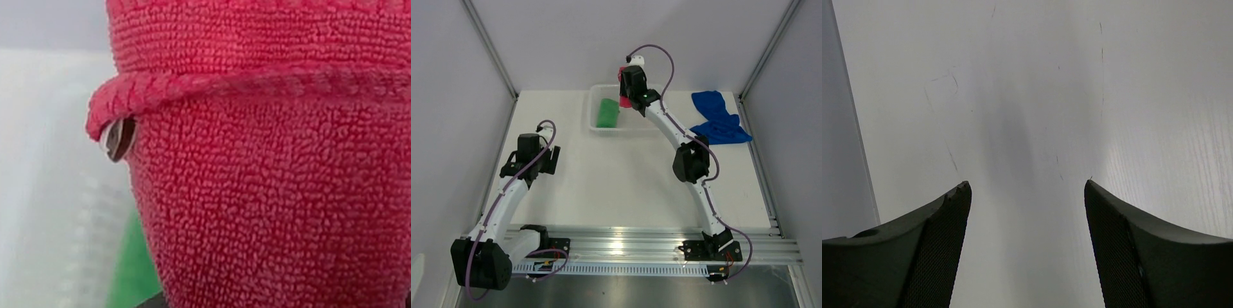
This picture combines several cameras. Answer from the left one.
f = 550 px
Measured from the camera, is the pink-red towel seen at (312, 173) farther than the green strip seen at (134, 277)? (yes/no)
No
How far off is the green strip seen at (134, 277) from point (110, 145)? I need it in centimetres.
Approximately 22 centimetres
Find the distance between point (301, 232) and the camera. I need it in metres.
Approximately 0.08 metres
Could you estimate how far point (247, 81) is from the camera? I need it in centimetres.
Approximately 8 centimetres
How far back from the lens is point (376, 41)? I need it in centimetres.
Approximately 8 centimetres
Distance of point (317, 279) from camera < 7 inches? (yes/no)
Yes
